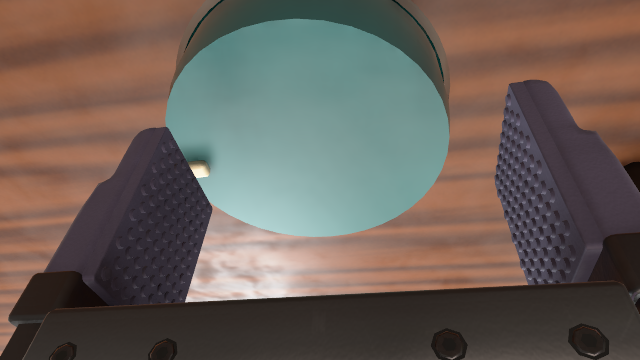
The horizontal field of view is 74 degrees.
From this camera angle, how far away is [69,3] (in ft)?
0.843

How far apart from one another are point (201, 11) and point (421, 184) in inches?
4.77

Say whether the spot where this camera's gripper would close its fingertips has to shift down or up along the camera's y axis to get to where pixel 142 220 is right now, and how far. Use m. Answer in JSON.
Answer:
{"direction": "down", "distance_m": 0.018}

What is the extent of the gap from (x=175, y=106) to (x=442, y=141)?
109 mm

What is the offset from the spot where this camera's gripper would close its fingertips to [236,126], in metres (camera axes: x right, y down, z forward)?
(-0.040, -0.015, 0.045)

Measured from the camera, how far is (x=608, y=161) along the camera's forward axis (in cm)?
8.5

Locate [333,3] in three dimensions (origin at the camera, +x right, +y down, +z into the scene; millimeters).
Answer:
(5, -61, 148)

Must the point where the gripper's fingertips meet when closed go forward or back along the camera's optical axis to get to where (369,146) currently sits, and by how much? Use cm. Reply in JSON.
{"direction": "forward", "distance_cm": 4.9}

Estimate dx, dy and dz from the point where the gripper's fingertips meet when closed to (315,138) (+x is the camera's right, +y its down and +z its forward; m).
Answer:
(-0.007, -0.010, 0.048)

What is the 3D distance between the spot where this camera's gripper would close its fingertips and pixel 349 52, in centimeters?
4.2

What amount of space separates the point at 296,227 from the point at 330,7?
114mm

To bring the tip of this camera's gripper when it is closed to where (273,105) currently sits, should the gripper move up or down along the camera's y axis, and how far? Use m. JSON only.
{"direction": "up", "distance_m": 0.022}

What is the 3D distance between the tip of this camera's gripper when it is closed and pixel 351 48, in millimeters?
42

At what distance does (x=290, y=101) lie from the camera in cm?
16.6

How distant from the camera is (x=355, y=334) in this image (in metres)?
0.063

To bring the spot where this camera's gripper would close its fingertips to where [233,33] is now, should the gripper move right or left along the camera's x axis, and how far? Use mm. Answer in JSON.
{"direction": "left", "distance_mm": 35}

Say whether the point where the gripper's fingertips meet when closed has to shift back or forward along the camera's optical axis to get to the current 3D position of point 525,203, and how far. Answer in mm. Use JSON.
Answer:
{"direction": "back", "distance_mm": 26}

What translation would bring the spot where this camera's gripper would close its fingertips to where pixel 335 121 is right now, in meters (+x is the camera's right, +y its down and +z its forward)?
(0.001, -0.016, 0.041)

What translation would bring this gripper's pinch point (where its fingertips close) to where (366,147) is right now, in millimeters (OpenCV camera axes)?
(14, -6, 50)

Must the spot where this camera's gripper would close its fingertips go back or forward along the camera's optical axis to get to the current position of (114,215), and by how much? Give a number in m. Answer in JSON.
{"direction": "back", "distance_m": 0.029}
